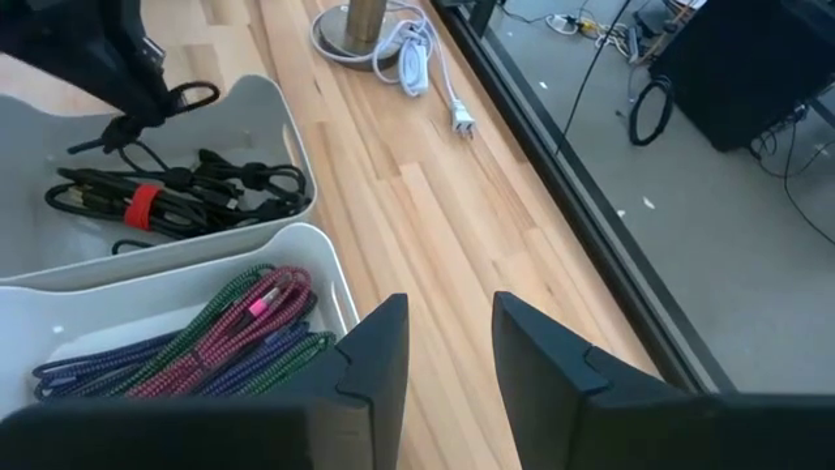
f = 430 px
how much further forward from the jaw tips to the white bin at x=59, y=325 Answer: 12.8 centimetres
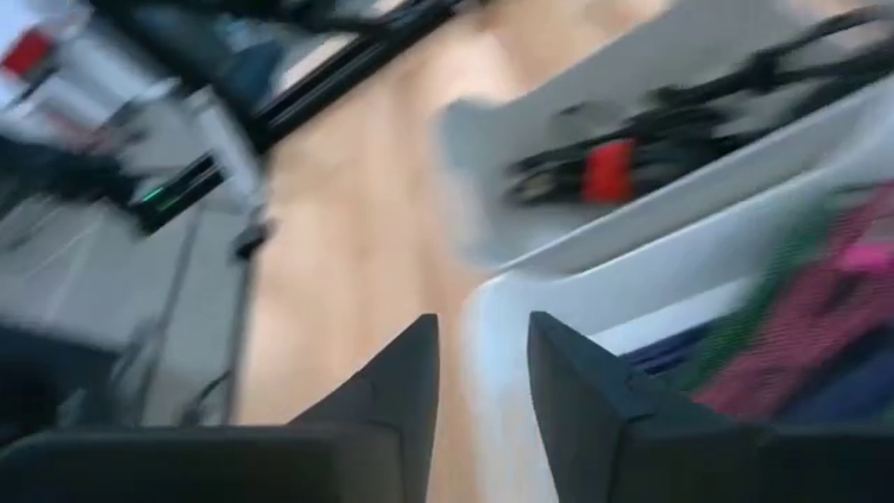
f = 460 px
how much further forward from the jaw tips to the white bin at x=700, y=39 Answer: 20.1 centimetres
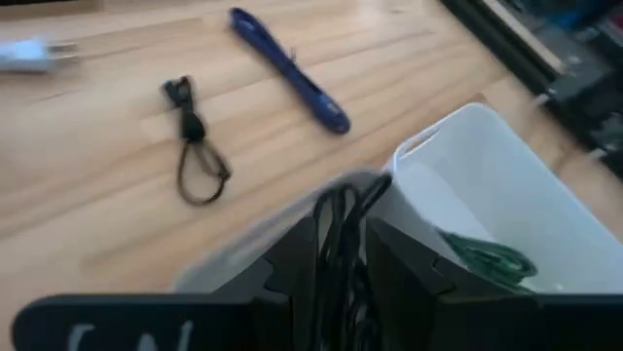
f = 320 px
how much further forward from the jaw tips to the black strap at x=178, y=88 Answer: 15.6 centimetres
